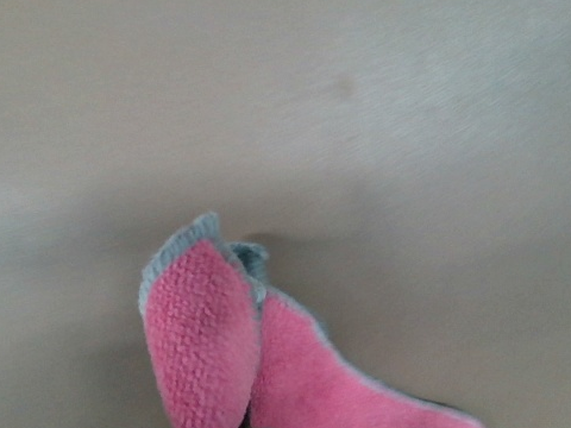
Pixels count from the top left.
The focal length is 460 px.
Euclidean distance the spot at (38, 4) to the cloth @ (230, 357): 175 millimetres
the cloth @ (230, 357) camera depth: 118 millimetres
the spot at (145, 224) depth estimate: 203 millimetres
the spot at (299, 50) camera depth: 196 millimetres
